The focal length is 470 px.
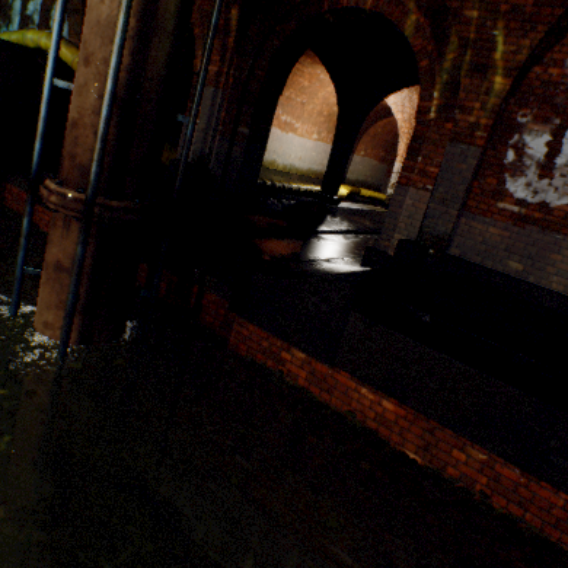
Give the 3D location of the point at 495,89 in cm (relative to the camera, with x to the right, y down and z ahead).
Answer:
(284, -262, 600)

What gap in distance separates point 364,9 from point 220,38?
9.24 feet

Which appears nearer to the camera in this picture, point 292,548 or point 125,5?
point 125,5

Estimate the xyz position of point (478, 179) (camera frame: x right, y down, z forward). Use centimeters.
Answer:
(279, -151, 651)

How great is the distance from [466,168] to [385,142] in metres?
20.8

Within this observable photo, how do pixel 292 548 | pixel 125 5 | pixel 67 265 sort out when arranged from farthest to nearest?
1. pixel 292 548
2. pixel 67 265
3. pixel 125 5

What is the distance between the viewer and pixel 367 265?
24.8ft

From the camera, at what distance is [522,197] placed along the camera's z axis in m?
6.22

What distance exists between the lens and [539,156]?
6047mm

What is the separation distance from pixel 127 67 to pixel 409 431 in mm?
4752

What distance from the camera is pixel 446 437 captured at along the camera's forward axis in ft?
16.0

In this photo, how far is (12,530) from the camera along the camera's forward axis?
6.02m

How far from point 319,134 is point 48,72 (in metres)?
17.1

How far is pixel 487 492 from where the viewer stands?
470 cm

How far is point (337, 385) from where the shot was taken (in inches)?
219

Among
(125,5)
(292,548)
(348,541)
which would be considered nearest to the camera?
(125,5)

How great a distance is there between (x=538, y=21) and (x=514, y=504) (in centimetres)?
541

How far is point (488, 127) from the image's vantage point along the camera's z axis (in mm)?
6148

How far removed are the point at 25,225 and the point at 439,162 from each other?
550cm

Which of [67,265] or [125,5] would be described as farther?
[67,265]

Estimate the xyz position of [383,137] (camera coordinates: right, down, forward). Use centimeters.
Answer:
(561, -826, 2539)

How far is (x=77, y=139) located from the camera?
15.6ft
